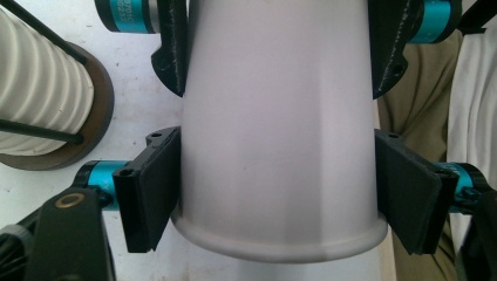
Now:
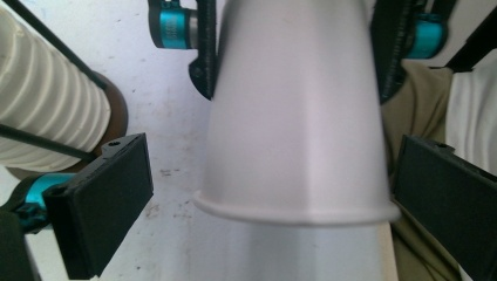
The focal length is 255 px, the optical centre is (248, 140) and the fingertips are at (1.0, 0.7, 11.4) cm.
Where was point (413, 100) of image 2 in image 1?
[418, 66]
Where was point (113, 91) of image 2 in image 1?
[94, 66]
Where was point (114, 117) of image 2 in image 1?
[98, 95]
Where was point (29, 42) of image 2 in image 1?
out of view
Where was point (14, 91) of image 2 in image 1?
out of view
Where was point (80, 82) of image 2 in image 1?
[54, 58]
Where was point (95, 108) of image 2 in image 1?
[76, 86]
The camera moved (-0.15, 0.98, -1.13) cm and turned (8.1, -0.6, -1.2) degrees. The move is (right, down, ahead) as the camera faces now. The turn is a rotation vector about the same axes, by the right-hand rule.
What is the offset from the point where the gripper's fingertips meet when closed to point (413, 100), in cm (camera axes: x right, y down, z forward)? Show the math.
Same point in image 1: (418, 66)
Lens distortion: small
With the camera's turn undone = (418, 66) rotated by (-8.1, 0.6, 1.2) degrees = (418, 107)
Disparity in y = 107 − 100 = 7 px, too small to triangulate
Depth ≈ 29.9 cm
Right of the camera ≈ 19.5 cm
Down from the camera ≈ -4.8 cm
Offset = (right, down, depth) − fingertips = (19.5, -4.8, 29.9) − (1.0, 0.7, 11.4) = (18.5, -5.5, 18.5) cm
Between the fingers? no
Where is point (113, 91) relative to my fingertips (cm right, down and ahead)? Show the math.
Same point in image 1: (94, 66)
Lens distortion: small, but the point shifts too little to triangulate reliably
Depth ≈ 22.1 cm
Right of the camera = (x − centre x) × depth ÷ focal length = (113 − 248) × 22.1 ÷ 255 = -11.7 cm
Down from the camera = (y − centre y) × depth ÷ focal length = (91 − 140) × 22.1 ÷ 255 = -4.2 cm
Offset = (right, down, depth) − fingertips = (-11.7, -4.2, 22.1) − (1.0, 0.7, 11.4) = (-12.7, -4.9, 10.7) cm
Between the fingers? no
